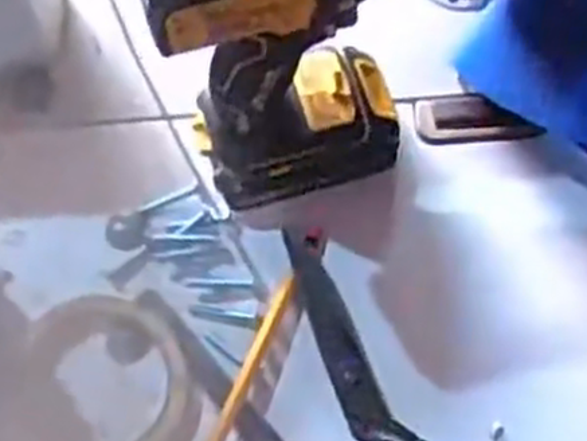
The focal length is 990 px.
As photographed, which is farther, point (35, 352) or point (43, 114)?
point (43, 114)

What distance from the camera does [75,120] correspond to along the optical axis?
0.600 metres

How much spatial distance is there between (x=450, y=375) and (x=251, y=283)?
0.402ft

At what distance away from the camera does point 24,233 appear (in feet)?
1.882

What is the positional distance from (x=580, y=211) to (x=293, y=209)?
6.61 inches

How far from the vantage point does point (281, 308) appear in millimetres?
552

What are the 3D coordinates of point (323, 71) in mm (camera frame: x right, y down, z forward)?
(16, -83, 552)

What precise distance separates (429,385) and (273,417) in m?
0.088

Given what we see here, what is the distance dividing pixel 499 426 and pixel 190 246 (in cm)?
19.9

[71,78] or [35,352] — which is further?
[71,78]

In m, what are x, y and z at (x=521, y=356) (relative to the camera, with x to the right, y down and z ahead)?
(0.129, 0.077, 0.560)

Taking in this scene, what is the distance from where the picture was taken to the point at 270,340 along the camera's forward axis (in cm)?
54.9

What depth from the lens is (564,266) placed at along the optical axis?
0.578 m

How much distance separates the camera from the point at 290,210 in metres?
0.572

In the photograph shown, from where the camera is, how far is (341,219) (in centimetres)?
57.4

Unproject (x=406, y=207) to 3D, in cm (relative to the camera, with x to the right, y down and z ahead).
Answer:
(6.6, -0.7, 58.0)

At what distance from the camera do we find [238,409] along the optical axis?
535 mm

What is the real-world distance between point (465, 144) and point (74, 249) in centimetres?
24.1

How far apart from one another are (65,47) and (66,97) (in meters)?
0.034

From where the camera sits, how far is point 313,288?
0.559 metres

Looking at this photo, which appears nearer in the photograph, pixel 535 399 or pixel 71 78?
pixel 535 399
